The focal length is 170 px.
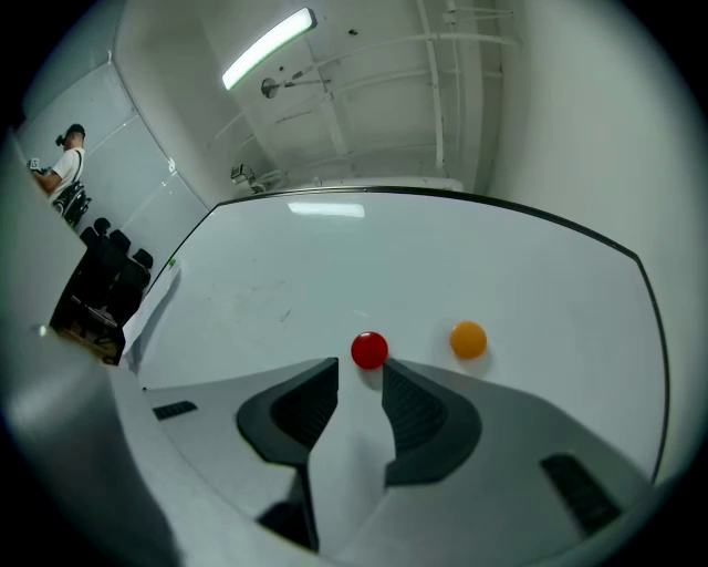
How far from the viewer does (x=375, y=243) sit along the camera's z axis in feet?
0.643

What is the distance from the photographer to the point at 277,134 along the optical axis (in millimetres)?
2013

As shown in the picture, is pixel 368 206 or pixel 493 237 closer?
pixel 493 237

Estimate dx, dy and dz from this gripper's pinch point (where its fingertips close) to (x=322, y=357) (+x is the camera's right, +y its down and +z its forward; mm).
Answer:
(-24, 14, 30)

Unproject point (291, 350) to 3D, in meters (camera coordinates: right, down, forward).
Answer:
(-0.063, 0.067, 0.145)

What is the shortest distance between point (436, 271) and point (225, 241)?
407 mm

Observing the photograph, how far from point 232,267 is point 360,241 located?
0.721 ft

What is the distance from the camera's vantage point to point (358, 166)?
2.041 metres

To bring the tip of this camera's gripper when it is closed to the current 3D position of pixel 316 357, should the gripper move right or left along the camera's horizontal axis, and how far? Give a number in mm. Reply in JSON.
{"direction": "left", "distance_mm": 29}

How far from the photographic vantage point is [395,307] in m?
0.147

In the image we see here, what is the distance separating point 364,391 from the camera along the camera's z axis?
11.5 cm

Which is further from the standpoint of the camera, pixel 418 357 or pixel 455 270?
pixel 455 270

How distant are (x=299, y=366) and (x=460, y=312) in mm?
152

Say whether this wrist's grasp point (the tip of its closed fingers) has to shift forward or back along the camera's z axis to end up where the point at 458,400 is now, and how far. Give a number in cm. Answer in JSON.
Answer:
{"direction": "back", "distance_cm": 5.6}

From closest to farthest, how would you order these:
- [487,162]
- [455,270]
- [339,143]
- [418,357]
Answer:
[418,357] < [455,270] < [487,162] < [339,143]

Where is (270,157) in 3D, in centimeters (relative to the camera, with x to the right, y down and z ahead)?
(-159.8, -223.6, 245.1)

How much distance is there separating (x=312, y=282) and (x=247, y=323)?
0.094 meters

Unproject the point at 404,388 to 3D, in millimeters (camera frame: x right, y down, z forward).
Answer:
(24, 56, 77)

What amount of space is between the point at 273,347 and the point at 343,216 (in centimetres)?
19.6

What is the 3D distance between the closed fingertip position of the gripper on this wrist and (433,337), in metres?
0.071

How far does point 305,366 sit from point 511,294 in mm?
204

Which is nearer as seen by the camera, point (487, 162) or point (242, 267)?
point (242, 267)

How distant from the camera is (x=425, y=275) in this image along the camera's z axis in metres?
0.158

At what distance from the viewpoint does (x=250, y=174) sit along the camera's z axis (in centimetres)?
236.9

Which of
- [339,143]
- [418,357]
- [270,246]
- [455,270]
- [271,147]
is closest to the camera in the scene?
[418,357]

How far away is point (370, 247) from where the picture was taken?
0.194 m

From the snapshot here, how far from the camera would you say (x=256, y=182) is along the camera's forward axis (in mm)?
2328
